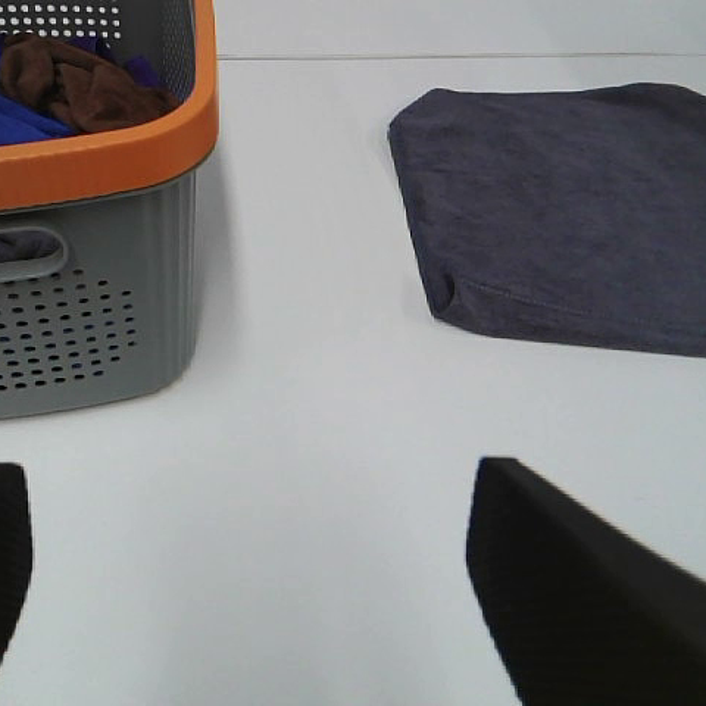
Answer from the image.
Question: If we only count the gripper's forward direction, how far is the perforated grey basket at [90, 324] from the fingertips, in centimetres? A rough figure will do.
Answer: 25 cm.

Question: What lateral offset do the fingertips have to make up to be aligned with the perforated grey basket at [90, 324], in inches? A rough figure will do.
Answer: Left by 3 in.

